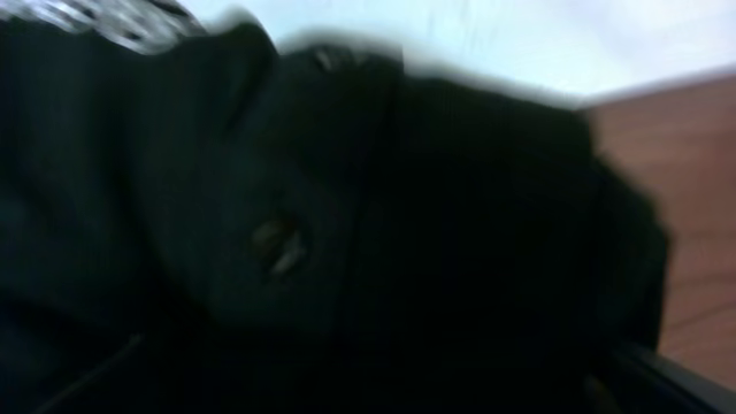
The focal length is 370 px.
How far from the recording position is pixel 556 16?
0.200m

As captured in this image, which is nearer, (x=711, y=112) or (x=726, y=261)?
(x=726, y=261)

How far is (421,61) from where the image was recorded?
200mm

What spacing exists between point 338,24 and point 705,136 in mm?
259

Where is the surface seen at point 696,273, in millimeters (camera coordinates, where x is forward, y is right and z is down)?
(204, 184, 38)

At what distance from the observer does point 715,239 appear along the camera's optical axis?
0.701ft

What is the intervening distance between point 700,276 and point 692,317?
26 millimetres

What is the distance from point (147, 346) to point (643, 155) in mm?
291

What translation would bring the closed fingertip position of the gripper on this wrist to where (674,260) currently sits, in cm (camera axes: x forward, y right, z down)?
(11.4, 17.5, -0.4)

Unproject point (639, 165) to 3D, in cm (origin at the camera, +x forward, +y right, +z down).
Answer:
(24.1, 18.0, -2.6)

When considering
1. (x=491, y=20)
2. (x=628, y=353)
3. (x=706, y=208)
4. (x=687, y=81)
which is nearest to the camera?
(x=628, y=353)

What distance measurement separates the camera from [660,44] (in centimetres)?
24.1

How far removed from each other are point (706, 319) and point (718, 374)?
0.027 m

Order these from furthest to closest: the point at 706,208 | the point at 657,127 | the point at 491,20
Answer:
the point at 657,127
the point at 706,208
the point at 491,20

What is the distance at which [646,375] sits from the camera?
65 millimetres

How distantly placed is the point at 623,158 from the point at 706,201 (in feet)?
0.168

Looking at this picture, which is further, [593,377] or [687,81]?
[687,81]

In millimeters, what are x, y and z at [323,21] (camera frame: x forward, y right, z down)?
(167, -18, -83)

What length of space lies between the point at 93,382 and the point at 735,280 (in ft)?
0.935

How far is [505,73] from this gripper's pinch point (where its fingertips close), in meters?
0.194

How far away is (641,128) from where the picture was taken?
0.840 feet

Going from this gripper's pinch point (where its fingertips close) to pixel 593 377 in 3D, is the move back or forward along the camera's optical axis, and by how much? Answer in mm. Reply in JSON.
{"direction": "back", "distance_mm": 19}

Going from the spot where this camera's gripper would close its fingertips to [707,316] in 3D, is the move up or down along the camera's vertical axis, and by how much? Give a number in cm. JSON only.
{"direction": "down", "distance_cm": 2.3}

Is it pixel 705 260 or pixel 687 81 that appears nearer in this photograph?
pixel 705 260

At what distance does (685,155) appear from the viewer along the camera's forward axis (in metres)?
0.244

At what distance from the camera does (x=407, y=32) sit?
18.4 centimetres

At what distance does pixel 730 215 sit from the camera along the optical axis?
0.221 m
